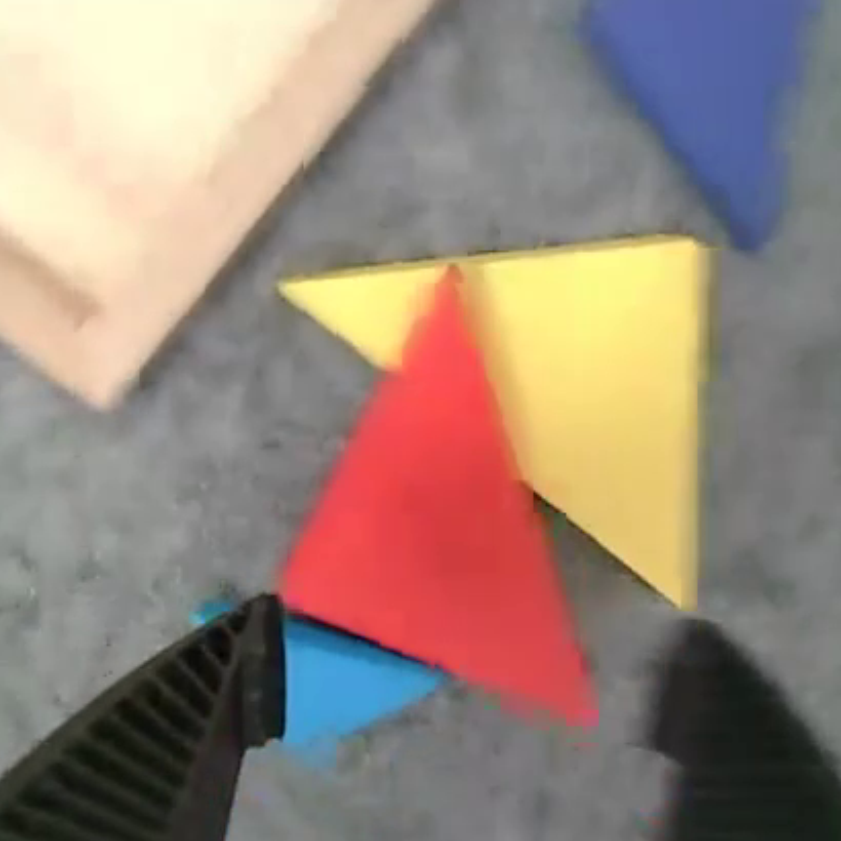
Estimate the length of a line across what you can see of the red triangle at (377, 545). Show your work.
Real span ≈ 4.8 cm
Edges: (282, 578), (531, 493)
Apparent span = √((531 − 282)² + (578 − 493)²) = 263 px
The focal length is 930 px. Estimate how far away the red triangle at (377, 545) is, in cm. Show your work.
Distance from the camera = focal length × real span / apparent span = 930 × 4.8 / 263 = 17.0 cm
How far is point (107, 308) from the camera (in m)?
0.150
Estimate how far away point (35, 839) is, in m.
0.085
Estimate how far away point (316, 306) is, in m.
0.159
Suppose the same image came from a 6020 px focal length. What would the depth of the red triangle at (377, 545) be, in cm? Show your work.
Distance from the camera = focal length × real span / apparent span = 6020 × 4.8 / 263 = 109.9 cm
